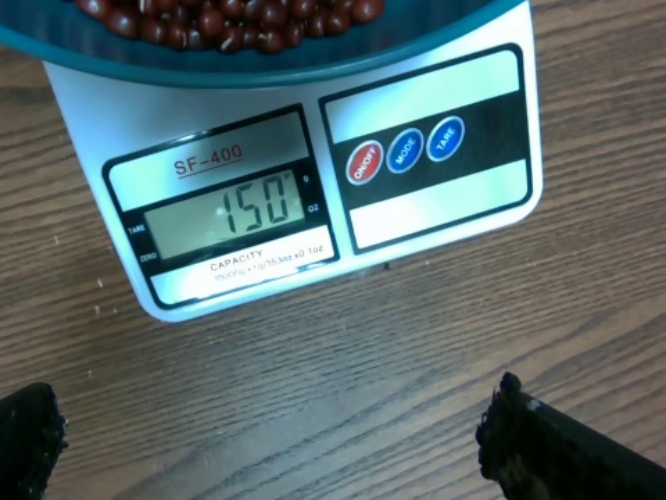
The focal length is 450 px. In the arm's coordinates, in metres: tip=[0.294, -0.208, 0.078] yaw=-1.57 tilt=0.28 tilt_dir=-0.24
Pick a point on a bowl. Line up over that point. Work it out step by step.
Bowl: pixel (4, 40)
Spot straight below the gripper: (265, 296)
Error right in the picture ≈ -0.040 m
Error up in the picture ≈ 0.067 m
Picture right, in the arm's axes = (cos(yaw), sin(yaw)) = (cos(-1.57), sin(-1.57)) = (0.001, -1.000)
Picture up, in the arm's axes = (-sin(yaw), cos(yaw)) = (1.000, 0.001)
Move = error right × picture right + error up × picture up = -0.040 × (0.001, -1.000) + 0.067 × (1.000, 0.001) = (0.067, 0.040) m
Target = tip + move = (0.294, -0.208) + (0.067, 0.040) = (0.361, -0.168) m
Length of the move = √(0.067² + 0.040²) = 0.078 m
Lined up already (within 0.02 m)? 0.078 ≥ 0.02, so no
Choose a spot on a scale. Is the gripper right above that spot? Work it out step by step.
Scale: pixel (433, 188)
Spot straight below the gripper: (265, 296)
Error right in the picture ≈ 0.058 m
Error up in the picture ≈ 0.044 m
Picture right, in the arm's axes = (cos(yaw), sin(yaw)) = (cos(-1.57), sin(-1.57)) = (0.001, -1.000)
Picture up, in the arm's axes = (-sin(yaw), cos(yaw)) = (1.000, 0.001)
Move = error right × picture right + error up × picture up = 0.058 × (0.001, -1.000) + 0.044 × (1.000, 0.001) = (0.044, -0.058) m
Target = tip + move = (0.294, -0.208) + (0.044, -0.058) = (0.338, -0.266) m
Length of the move = √(0.044² + (-0.058)²) = 0.073 m
Lined up (within 0.02 m)? 0.073 ≥ 0.02, so no
